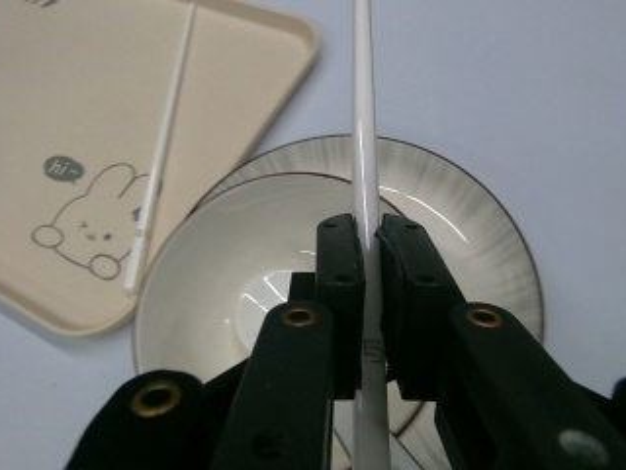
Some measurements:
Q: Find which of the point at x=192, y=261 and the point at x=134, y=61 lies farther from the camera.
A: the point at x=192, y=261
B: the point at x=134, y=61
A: B
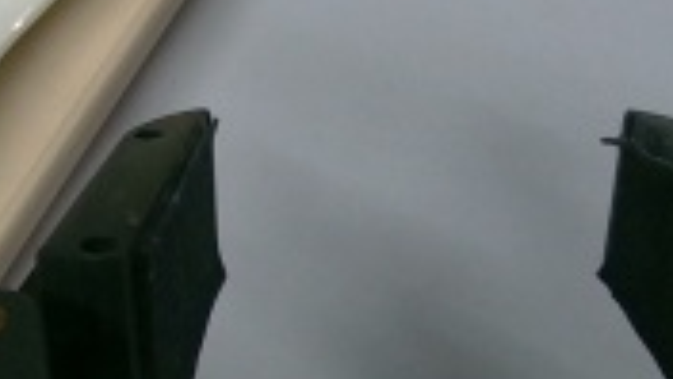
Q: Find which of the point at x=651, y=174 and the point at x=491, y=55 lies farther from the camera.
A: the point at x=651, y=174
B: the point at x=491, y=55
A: B
